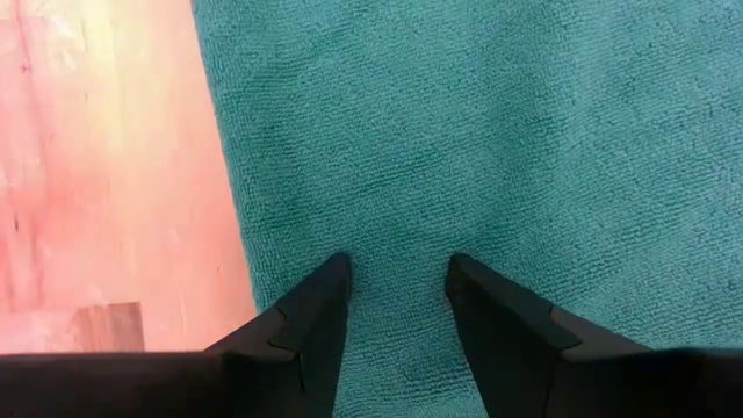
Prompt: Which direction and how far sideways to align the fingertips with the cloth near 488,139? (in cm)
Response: 2.3 right

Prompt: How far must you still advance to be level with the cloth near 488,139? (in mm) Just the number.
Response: 11

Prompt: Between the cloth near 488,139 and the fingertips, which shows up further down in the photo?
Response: the fingertips

